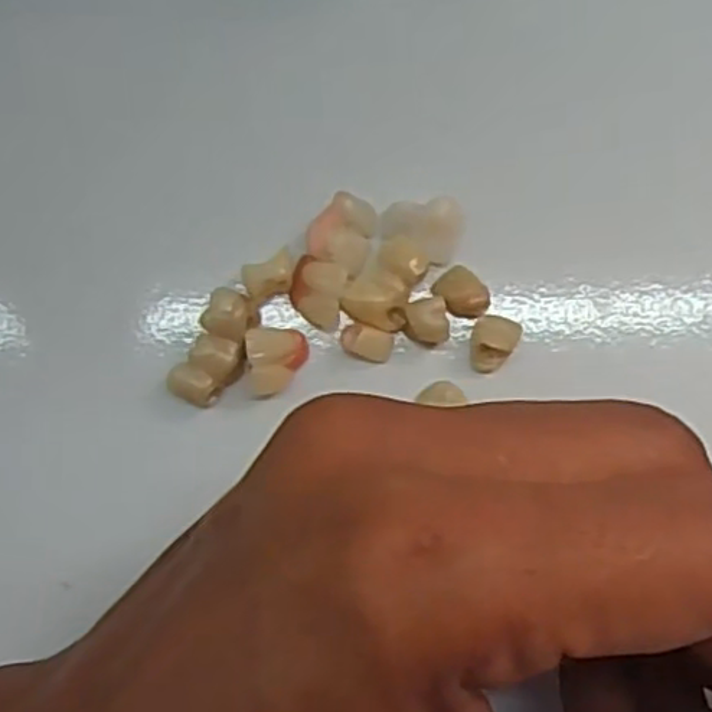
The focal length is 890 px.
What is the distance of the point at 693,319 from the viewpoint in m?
0.203

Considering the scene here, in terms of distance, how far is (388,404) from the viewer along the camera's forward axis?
0.461ft

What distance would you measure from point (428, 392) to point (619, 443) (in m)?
0.060

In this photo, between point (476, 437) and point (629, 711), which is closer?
point (476, 437)

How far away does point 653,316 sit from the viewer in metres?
0.203

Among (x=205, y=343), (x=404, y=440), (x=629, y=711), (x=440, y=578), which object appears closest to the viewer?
(x=440, y=578)

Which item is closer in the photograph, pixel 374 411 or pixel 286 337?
pixel 374 411

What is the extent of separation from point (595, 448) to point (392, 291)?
6.8 cm

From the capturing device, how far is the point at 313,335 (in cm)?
20.4

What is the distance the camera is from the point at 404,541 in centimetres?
11.4

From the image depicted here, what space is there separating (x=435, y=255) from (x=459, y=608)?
0.343 feet

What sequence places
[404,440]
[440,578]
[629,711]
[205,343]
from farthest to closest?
[205,343] → [629,711] → [404,440] → [440,578]

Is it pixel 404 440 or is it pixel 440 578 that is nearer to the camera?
pixel 440 578

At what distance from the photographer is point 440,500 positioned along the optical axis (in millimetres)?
119

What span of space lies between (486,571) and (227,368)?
3.80 inches

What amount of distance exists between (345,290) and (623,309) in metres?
0.063

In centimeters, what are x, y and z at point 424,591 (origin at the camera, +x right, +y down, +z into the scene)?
(0.9, 3.0, 11.2)

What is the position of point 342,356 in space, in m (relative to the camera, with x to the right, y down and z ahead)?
(-0.003, 0.000, 0.204)

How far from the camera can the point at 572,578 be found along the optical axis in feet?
0.384

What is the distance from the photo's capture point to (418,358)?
20.3 cm

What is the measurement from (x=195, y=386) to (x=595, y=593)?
0.105 m

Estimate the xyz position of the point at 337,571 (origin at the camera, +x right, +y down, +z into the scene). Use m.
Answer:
(-0.002, 0.028, 0.116)

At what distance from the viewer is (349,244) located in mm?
201
